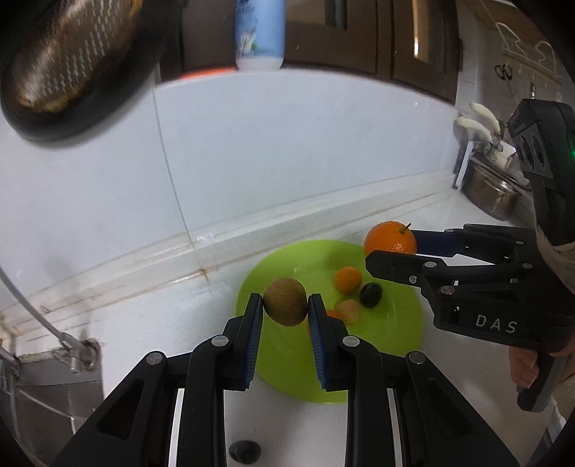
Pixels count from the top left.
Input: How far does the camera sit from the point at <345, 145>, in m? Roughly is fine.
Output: about 0.30 metres
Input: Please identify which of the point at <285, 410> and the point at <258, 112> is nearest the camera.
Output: the point at <285, 410>
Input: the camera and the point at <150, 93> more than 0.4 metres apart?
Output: no
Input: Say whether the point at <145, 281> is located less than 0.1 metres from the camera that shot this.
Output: no
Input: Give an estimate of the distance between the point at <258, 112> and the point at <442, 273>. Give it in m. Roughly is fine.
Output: about 0.23 metres
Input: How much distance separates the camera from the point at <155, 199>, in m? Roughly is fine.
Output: about 0.22 metres
